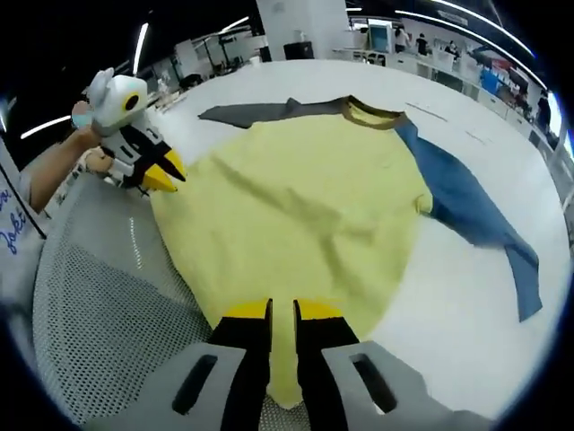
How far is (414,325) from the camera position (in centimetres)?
11.3

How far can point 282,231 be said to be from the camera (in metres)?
0.196

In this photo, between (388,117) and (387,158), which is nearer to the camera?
(387,158)

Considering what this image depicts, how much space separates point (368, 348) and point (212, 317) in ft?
0.490

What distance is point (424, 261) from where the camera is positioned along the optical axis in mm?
144

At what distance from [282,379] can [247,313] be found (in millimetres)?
81

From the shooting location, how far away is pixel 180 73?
152.95 inches

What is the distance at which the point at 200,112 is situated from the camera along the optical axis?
0.559m

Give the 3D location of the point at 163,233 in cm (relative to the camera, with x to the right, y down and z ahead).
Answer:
(-17.0, 2.4, 23.0)

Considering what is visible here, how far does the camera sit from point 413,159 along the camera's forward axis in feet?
0.720

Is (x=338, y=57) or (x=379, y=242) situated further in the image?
(x=338, y=57)

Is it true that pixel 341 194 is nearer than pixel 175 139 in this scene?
Yes

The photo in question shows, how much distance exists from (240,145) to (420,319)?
0.353m

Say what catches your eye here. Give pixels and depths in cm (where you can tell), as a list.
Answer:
- grey perforated template mat [108, 297]
- white table [466, 323]
- yellow shirt [305, 197]: 20.9 cm

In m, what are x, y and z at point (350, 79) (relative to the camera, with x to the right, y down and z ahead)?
(0.238, -0.488, 0.521)

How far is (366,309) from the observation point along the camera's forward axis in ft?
0.428

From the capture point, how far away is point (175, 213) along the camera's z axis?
9.75 inches

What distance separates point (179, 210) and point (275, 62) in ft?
4.676
